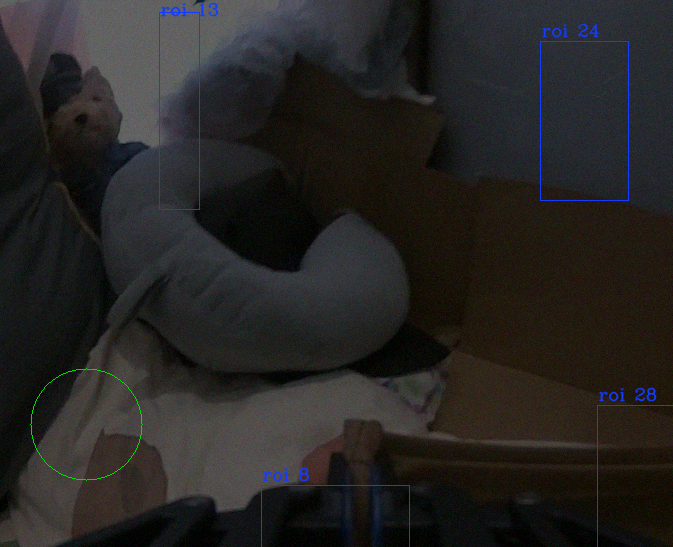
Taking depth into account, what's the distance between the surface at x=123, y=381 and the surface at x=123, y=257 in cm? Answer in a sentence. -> The distance is about 9.0 centimetres.
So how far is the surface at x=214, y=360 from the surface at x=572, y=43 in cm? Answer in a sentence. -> That's roughly 43.6 centimetres.
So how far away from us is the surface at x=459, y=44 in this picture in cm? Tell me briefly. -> 44.4 centimetres.
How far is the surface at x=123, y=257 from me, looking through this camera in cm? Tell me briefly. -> 32.6 centimetres, roughly.
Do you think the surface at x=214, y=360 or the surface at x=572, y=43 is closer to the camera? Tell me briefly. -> the surface at x=214, y=360
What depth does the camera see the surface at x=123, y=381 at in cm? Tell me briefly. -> Roughly 32.4 centimetres from the viewpoint.
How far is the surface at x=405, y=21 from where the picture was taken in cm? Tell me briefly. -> About 44.1 centimetres.
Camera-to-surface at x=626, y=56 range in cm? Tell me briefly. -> Roughly 38.6 centimetres from the viewpoint.
